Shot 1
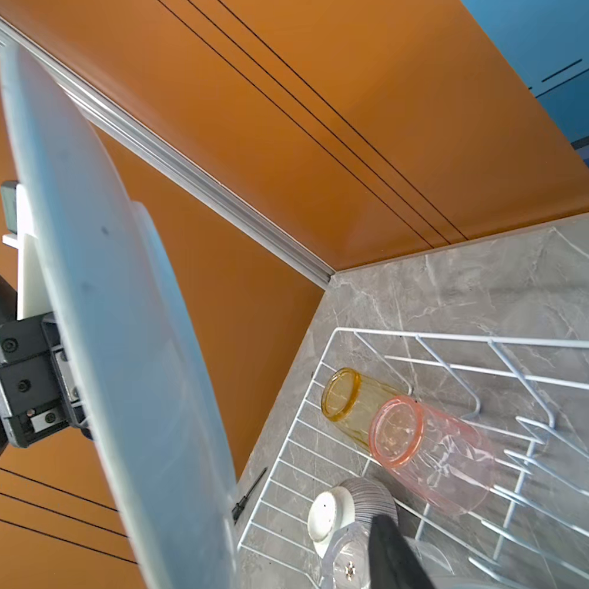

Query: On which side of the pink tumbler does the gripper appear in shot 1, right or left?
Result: Left
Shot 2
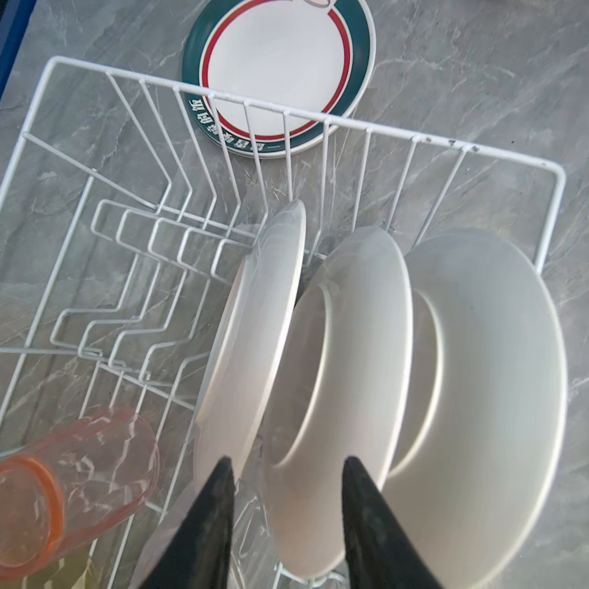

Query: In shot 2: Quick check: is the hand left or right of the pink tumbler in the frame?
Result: Right
